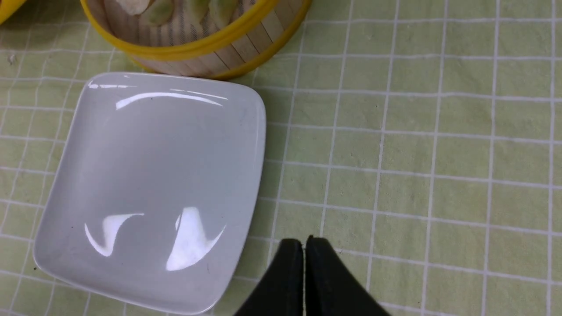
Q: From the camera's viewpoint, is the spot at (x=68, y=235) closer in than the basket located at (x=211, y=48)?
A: no
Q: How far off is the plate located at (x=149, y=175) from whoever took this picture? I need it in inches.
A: 17.2
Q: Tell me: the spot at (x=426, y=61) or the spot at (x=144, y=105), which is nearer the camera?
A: spot at (x=426, y=61)
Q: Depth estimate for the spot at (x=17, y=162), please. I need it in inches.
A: 19.9
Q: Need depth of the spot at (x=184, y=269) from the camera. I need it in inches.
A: 15.7
